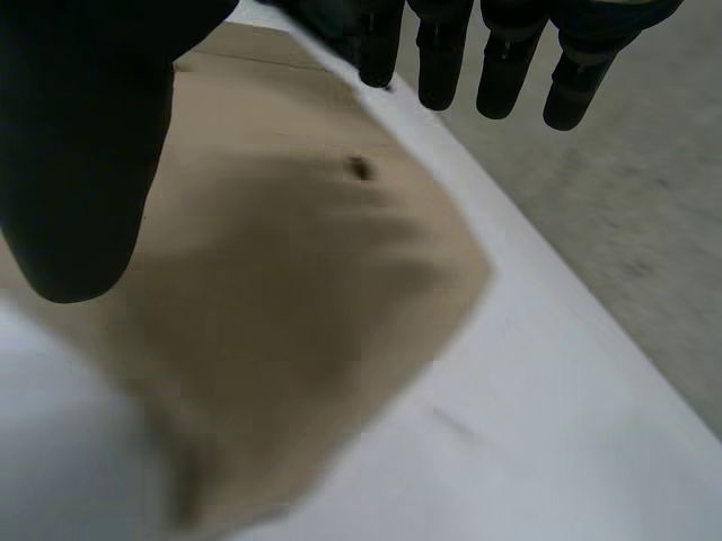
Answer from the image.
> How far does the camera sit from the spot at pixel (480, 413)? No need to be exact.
~27 centimeters
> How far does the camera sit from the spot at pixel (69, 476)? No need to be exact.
~14 centimeters
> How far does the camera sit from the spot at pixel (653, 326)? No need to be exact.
~62 centimeters
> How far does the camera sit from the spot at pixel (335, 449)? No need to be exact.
~19 centimeters
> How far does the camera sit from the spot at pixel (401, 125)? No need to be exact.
~59 centimeters
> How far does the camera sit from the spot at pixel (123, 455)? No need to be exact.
~15 centimeters
